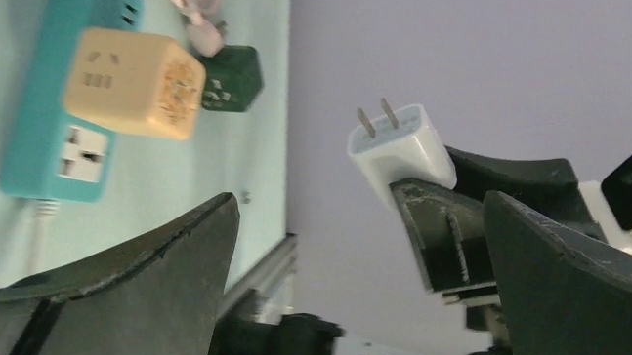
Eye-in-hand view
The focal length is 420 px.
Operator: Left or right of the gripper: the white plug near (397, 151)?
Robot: right
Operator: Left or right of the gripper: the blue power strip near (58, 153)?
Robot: left
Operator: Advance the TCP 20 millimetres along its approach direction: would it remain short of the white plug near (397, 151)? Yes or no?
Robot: yes
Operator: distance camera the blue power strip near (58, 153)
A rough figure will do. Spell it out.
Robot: two hundred fifty-two millimetres
